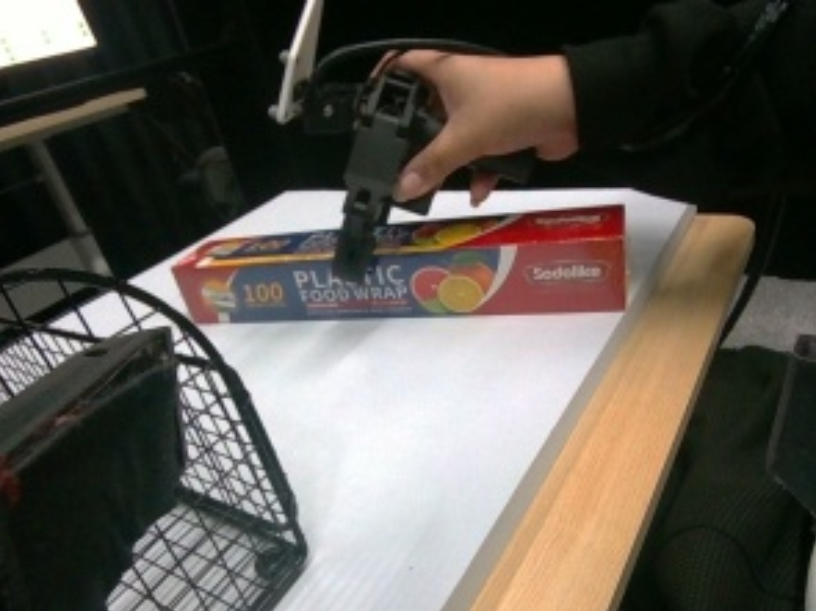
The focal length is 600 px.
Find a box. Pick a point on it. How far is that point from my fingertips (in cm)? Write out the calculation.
Where the fingertips would meet: pixel (475, 366), depth ≈ 11.2 cm
Box: pixel (532, 261), depth ≈ 38.1 cm
Ahead = object depth − fingertip depth = 38.1 − 11.2 = 26.9 cm
Right of the fingertips ≈ 6.2 cm
Down from the fingertips ≈ -5.1 cm
Straight-line distance = √(ahead² + right² + down²) = √(26.9² + 6.2² + (-5.1)²) = 28.1 cm
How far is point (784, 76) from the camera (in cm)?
31.4
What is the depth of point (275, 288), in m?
0.450
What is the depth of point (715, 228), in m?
0.490
